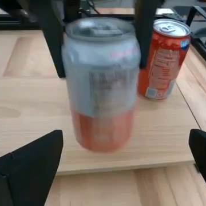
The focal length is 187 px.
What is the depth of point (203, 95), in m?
0.422
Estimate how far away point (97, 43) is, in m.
0.141
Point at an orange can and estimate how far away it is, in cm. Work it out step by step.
Location: (164, 57)
Edges: (154, 98), (175, 20)
Apparent size = √((175 - 154)² + (98 - 20)²) = 81 px
Real size ≈ 12.6 cm
Distance = focal length × real size / apparent size = 187 × 12.6 / 81 = 29.1 cm
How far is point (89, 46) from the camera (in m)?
0.141
